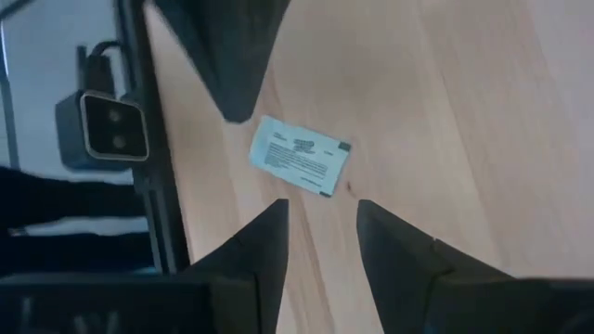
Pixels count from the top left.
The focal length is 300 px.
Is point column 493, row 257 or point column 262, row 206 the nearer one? point column 493, row 257
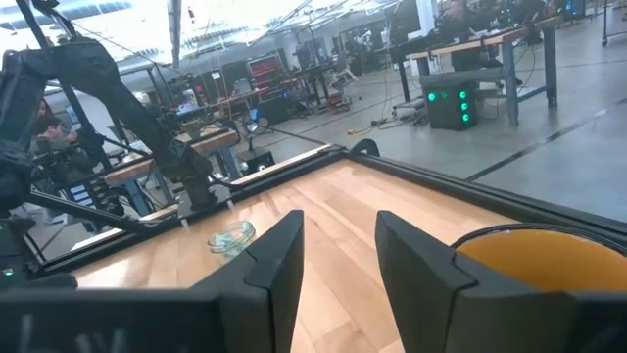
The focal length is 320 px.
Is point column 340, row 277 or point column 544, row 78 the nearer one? point column 340, row 277
